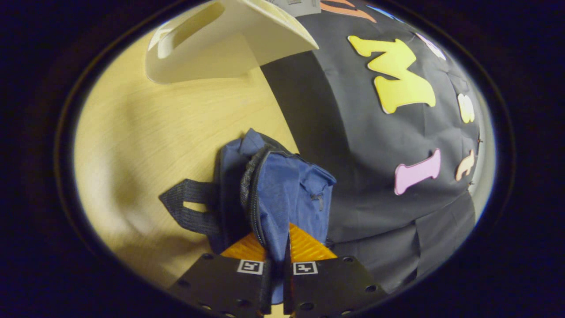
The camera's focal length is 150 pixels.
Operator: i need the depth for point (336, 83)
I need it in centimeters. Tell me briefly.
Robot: Point (336, 83) sits 38.1 cm from the camera.
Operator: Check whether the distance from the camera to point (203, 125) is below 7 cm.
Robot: nope
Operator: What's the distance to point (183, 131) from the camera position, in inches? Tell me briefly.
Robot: Seen from the camera, point (183, 131) lies at a depth of 4.8 in.
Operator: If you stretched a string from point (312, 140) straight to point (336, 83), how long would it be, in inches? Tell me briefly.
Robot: The vector from point (312, 140) to point (336, 83) has a length of 10.0 in.
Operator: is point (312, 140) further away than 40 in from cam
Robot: nope
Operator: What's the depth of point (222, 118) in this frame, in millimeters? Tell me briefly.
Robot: In this image, the depth of point (222, 118) is roughly 183 mm.
